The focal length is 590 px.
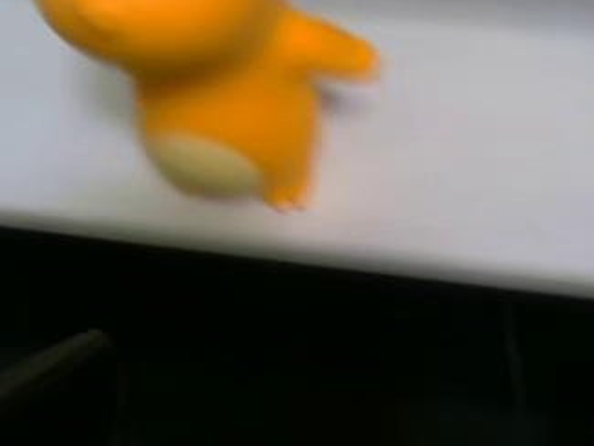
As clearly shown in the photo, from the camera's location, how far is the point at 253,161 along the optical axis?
19.6 centimetres

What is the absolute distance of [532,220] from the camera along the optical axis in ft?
0.696

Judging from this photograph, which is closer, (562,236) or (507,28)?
(562,236)

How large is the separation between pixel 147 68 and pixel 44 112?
14.8cm

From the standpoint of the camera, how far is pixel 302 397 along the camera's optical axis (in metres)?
0.287

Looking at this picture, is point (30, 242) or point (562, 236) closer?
point (562, 236)

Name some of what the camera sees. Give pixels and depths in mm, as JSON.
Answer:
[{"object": "shelf", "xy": [582, 212], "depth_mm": 211}]

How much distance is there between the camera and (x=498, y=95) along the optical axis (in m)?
0.248

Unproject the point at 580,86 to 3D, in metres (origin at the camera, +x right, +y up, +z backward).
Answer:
(0.125, 0.060, -0.245)

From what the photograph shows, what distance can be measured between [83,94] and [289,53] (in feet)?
0.464

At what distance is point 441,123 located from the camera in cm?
24.3

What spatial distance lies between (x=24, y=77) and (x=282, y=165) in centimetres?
15.7

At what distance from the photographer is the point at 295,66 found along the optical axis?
180 mm

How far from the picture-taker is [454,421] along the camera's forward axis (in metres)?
0.270

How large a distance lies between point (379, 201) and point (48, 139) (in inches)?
5.74

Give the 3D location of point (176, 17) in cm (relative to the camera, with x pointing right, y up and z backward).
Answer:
(-2.7, 4.7, -13.7)

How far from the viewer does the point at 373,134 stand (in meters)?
0.245

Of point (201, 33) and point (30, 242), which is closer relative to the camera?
point (201, 33)
